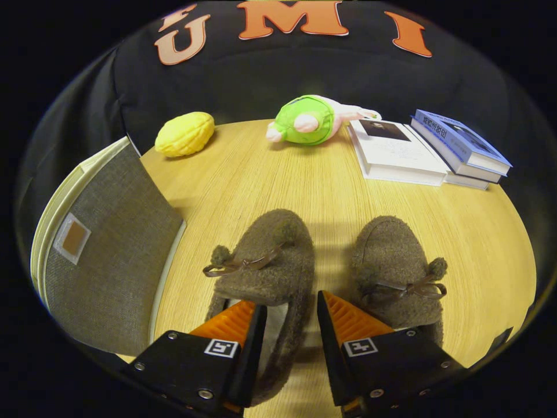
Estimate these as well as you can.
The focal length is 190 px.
Of pixel (174,184) and pixel (212,208), the one in front from the camera's view is pixel (212,208).
Of pixel (140,196) and pixel (350,339), the one in front from the camera's view is pixel (350,339).
Of pixel (442,222) and pixel (348,88), the one in front from the camera's view is pixel (442,222).
